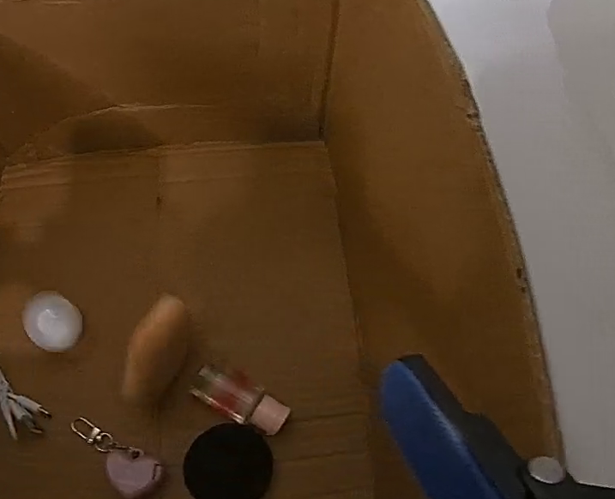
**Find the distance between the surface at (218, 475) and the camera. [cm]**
Approximately 26.9 cm.

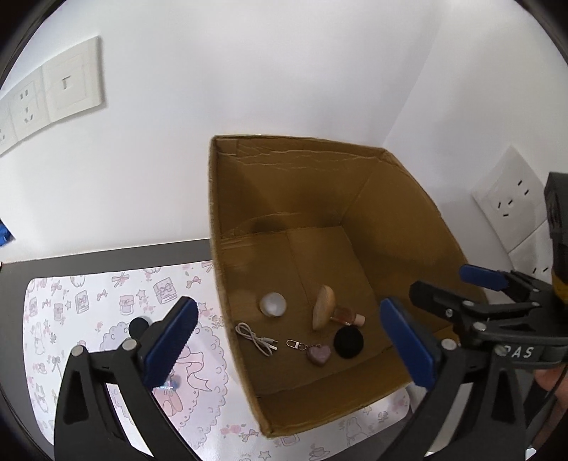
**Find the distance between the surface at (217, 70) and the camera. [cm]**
Approximately 16.2 cm.

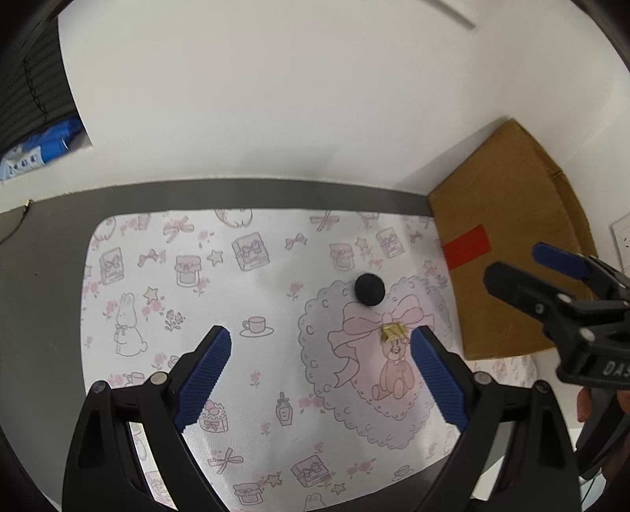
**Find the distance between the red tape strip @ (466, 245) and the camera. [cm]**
Approximately 30.4 cm.

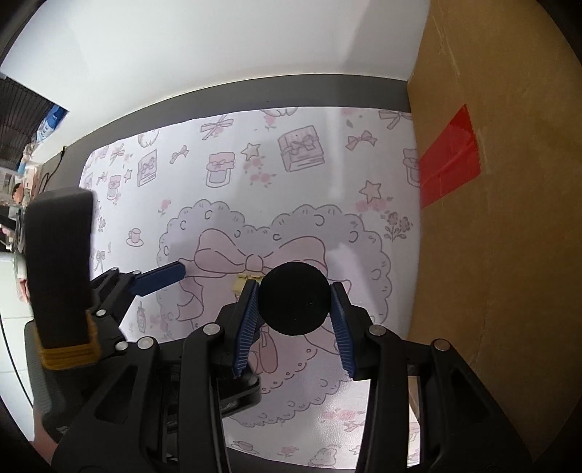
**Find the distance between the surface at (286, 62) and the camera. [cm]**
Approximately 18.0 cm.

